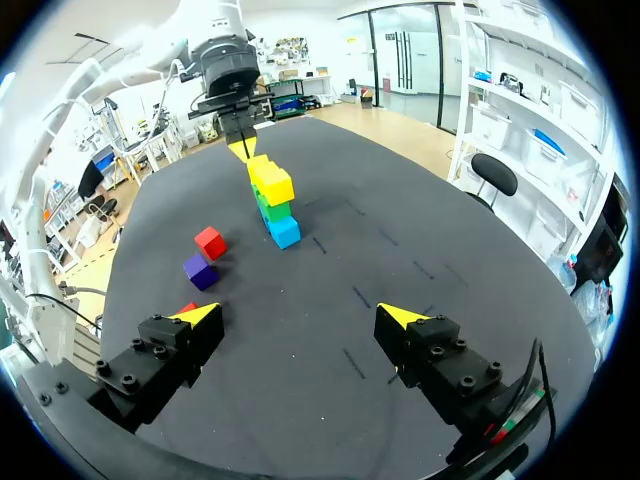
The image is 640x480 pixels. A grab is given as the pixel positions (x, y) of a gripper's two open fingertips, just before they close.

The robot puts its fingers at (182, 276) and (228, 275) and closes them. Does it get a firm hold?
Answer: Yes

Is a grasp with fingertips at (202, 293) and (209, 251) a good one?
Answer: No

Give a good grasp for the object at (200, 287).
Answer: [[187, 286], [219, 264]]

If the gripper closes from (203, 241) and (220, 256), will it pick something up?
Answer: Yes

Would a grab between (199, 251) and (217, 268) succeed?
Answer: No

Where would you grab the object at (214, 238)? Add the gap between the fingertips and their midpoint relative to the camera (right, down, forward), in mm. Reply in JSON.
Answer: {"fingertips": [[197, 256], [224, 234]], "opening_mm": 52, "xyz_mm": [-138, 18, 285]}

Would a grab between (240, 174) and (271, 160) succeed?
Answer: Yes

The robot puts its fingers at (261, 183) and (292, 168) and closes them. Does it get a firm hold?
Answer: No

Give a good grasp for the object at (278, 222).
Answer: [[241, 191], [301, 185]]

